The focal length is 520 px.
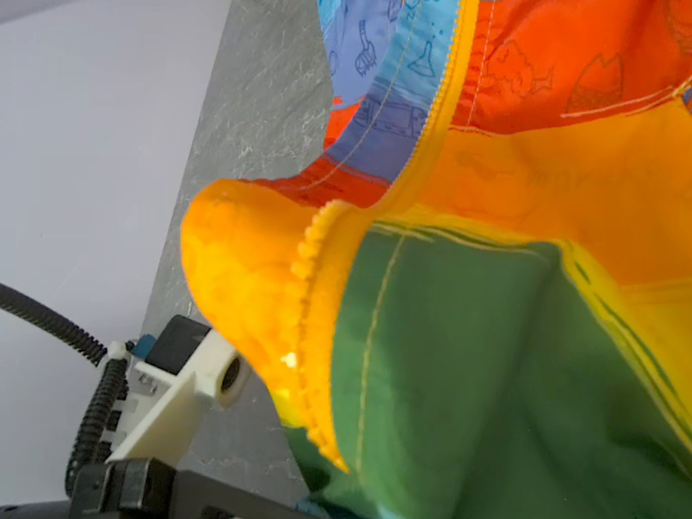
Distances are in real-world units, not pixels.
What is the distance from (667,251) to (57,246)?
0.732 m

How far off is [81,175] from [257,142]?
1.066 feet

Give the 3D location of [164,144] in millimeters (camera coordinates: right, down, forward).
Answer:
(-252, -155, 782)

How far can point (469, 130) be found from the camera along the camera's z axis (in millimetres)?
193

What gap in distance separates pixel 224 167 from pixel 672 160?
510 millimetres

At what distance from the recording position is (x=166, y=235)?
0.719 meters

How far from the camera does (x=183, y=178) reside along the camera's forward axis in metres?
0.731

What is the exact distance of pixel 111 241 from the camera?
741 mm

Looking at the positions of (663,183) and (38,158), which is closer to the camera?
(663,183)

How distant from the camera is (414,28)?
0.223 m

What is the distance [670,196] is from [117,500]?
23.1 cm

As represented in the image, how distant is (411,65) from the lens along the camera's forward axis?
22.4 cm

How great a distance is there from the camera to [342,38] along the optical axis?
0.273m

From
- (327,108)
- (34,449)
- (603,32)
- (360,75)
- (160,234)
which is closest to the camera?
(603,32)

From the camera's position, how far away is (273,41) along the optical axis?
0.572m

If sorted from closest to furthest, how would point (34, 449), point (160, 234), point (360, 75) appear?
point (360, 75), point (34, 449), point (160, 234)

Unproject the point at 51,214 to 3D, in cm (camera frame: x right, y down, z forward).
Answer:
(-36.2, -5.3, 71.0)

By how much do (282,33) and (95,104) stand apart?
32.4 centimetres

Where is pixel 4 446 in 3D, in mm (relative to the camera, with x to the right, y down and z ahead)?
(-390, 203, 666)

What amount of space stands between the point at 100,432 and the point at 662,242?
26.8 centimetres

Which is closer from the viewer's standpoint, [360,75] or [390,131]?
[390,131]

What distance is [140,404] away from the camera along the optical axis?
28.4 cm
